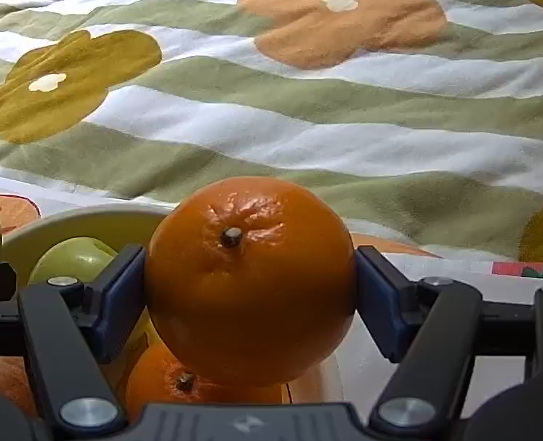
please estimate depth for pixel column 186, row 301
120 mm
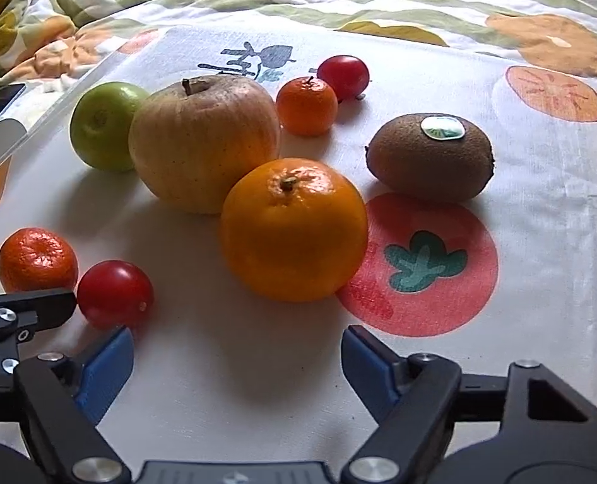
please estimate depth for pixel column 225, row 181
200 mm
